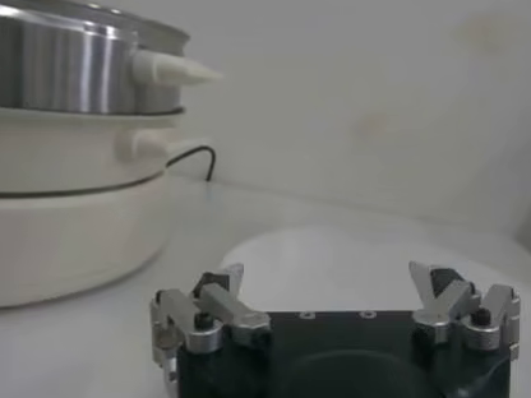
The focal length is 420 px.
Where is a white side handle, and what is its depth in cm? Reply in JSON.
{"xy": [161, 69], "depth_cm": 31.2}
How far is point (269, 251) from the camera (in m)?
0.441
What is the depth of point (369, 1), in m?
0.665
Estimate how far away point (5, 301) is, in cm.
29.5
